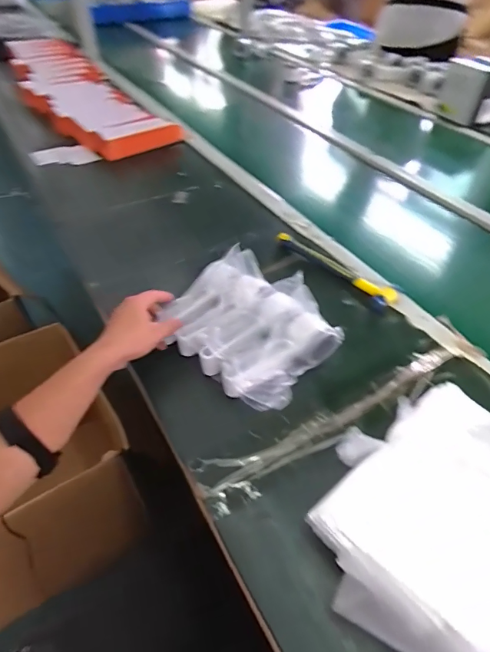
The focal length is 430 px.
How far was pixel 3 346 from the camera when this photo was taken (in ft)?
3.50

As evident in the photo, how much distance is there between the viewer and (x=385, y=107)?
1.61 m

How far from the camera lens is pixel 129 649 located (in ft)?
2.12

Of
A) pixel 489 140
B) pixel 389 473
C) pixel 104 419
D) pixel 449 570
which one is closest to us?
pixel 449 570

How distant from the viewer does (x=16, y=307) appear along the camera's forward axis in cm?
114.3

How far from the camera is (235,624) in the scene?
662mm

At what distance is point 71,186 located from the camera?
106.0 centimetres

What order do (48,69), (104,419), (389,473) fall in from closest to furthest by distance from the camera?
(389,473)
(104,419)
(48,69)

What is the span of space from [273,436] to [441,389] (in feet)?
0.68

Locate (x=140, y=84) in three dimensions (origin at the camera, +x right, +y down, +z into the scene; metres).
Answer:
(-0.395, -0.916, 1.636)

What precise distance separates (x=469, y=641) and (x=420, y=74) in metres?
1.65

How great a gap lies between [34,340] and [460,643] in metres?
1.04

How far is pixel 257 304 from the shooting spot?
1.998ft

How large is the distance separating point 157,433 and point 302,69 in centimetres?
139.3

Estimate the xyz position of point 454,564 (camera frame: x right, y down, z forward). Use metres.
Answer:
(0.192, 0.219, 0.396)

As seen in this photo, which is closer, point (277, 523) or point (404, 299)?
point (277, 523)

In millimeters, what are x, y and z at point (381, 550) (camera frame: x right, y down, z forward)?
(127, 210, 402)

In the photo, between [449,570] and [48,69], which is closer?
[449,570]

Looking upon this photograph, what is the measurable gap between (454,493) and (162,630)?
504mm

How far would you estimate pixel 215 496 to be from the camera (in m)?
0.47

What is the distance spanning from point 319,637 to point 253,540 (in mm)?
101

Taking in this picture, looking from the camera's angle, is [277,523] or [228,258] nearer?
[277,523]

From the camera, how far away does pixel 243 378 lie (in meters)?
0.55
